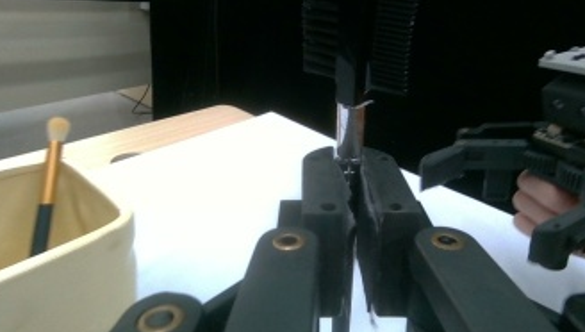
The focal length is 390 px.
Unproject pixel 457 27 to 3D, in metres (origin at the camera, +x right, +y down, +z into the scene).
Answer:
(0.435, -0.365, 0.987)

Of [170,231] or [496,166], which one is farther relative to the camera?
[170,231]

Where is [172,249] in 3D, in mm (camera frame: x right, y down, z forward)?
(-102, 71, 335)

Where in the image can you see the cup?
(24, 256)

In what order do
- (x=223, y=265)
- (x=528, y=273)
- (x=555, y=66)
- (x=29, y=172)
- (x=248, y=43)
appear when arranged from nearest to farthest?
(x=29, y=172), (x=555, y=66), (x=223, y=265), (x=528, y=273), (x=248, y=43)

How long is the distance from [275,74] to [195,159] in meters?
0.946

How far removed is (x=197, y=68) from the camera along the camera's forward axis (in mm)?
1456

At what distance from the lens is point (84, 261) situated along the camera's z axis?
0.178m

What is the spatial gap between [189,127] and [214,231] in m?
0.265

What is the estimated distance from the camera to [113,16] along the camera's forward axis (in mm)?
1512

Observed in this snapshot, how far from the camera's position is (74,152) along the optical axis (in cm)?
47.3

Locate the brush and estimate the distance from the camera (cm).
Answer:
(364, 25), 8.4 cm

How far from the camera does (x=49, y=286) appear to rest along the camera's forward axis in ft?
0.550

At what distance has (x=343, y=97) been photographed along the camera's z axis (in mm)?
91

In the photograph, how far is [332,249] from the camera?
79 millimetres

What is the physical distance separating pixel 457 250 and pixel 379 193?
0.021m

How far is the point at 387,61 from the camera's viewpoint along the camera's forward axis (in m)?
0.090

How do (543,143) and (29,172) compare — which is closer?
(29,172)
